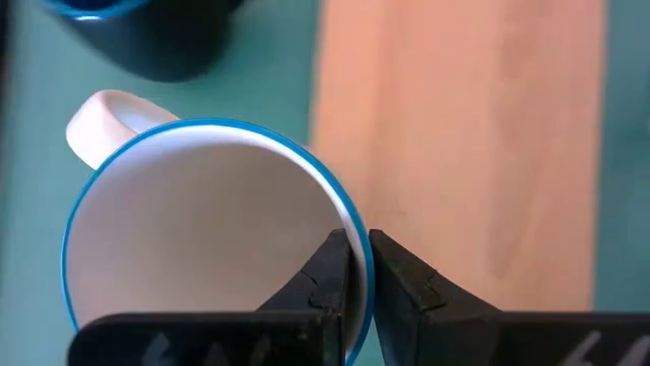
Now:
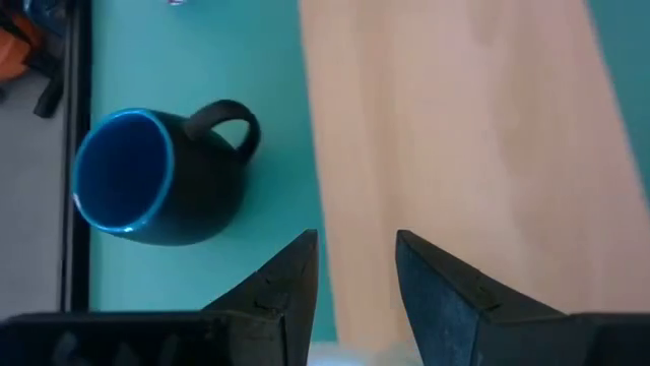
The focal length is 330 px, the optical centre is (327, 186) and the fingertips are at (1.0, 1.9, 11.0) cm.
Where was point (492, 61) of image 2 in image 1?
out of view
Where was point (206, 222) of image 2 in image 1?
[184, 58]
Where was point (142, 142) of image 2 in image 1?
out of view
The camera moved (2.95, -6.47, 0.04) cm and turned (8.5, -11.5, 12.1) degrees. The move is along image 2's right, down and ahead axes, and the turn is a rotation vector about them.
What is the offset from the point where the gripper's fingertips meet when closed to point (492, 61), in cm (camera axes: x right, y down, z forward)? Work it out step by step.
Match in image 1: out of view, so can't triangulate
Depth by eye ≈ 21.9 cm
Right of the camera = (x − centre x) × depth / focal length = (492 − 327) × 21.9 / 330 = 10.9 cm
Down from the camera = (y − centre y) × depth / focal length = (61 − 186) × 21.9 / 330 = -8.3 cm
From the fingertips = (right, down, depth) − fingertips = (10.9, -8.3, 21.9) − (1.0, 1.9, 11.0) = (9.9, -10.2, 10.9) cm
If I closed now, would that point be between the fingertips? no
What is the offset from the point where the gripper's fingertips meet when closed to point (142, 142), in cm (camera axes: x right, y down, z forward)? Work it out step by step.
Match in image 1: out of view, so can't triangulate
Depth by eye ≈ 24.4 cm
Right of the camera = (x − centre x) × depth / focal length = (142 − 327) × 24.4 / 330 = -13.7 cm
Down from the camera = (y − centre y) × depth / focal length = (142 − 186) × 24.4 / 330 = -3.3 cm
From the fingertips = (right, down, depth) − fingertips = (-13.7, -3.3, 24.4) − (1.0, 1.9, 11.0) = (-14.7, -5.2, 13.4) cm
If I closed now, would that point be between the fingertips? no
